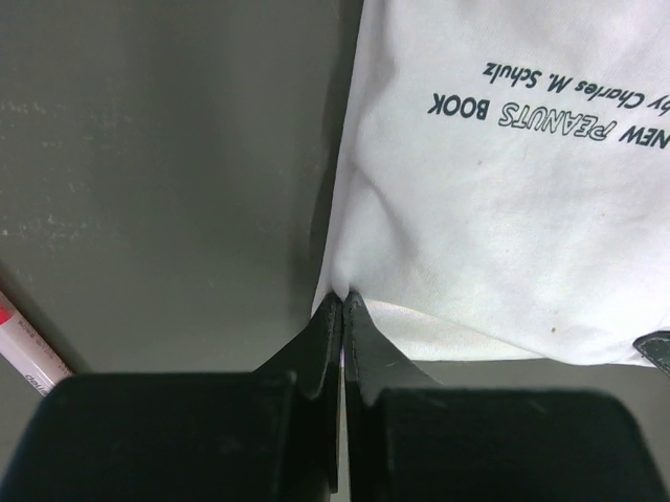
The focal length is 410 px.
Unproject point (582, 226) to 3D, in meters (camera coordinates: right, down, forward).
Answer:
(0.085, -0.009, 0.143)

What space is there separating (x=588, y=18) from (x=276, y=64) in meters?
0.09

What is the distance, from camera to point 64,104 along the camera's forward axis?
104 millimetres

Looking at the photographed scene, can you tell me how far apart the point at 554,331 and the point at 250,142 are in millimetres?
134

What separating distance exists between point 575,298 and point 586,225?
29 mm

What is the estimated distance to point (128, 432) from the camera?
0.104 feet

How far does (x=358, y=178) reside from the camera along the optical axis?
0.13m

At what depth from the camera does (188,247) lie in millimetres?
130

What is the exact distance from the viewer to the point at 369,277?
14.0 cm

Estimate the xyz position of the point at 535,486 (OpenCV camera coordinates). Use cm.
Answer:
(1.4, 1.7, 2.9)

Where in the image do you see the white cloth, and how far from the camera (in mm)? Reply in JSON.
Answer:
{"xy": [503, 200], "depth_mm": 133}

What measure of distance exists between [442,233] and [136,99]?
0.10 m

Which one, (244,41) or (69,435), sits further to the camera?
(244,41)

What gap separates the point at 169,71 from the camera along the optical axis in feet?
0.35

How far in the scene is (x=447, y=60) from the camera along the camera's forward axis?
11.3 cm

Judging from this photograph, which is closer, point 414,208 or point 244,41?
point 244,41

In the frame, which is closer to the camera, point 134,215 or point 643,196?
point 134,215

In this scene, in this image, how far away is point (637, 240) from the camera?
149 millimetres
